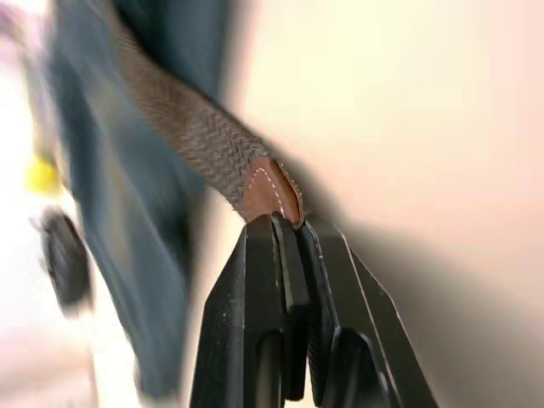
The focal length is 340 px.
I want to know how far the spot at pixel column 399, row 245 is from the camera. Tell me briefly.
Its depth is about 79 mm.

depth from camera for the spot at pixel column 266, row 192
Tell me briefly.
Close to 101 mm.

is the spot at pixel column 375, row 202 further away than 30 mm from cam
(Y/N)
Y

